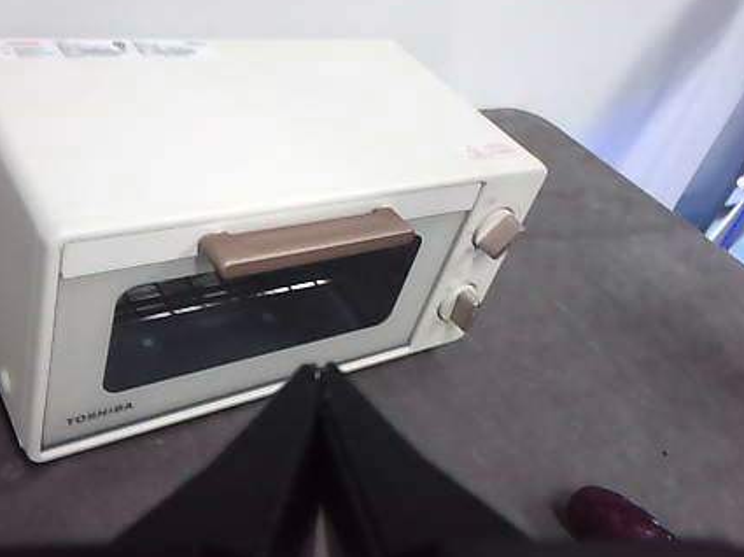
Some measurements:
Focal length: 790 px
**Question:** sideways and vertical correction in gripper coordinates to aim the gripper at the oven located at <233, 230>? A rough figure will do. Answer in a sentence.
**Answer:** Move the gripper 0.05 m left and 0.08 m down.

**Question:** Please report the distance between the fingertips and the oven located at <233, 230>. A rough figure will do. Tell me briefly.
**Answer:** Something like 0.32 m.

